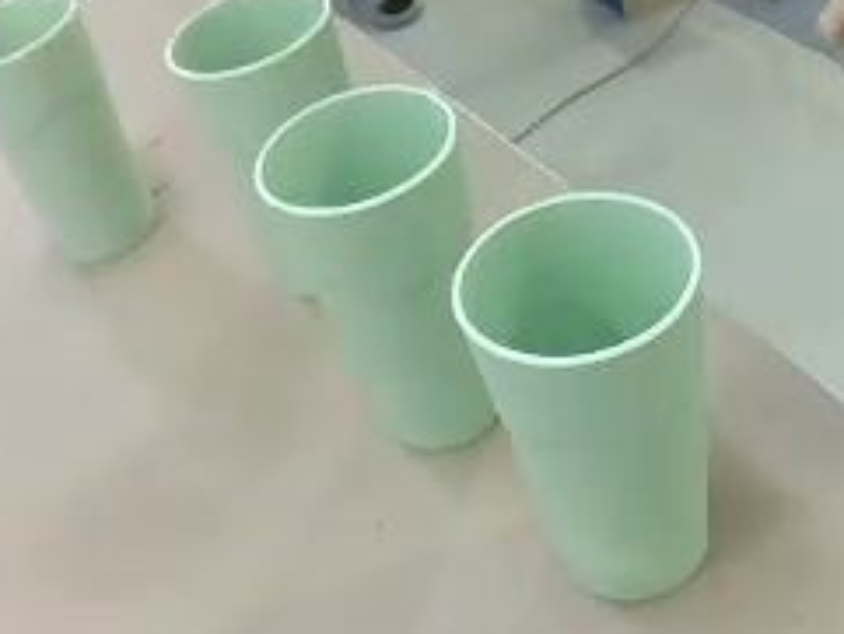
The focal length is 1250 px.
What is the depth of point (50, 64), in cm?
66.3
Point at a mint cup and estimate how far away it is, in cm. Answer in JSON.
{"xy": [576, 302], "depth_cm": 48.8}
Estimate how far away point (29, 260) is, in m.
0.793
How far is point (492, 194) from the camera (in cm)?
73.1
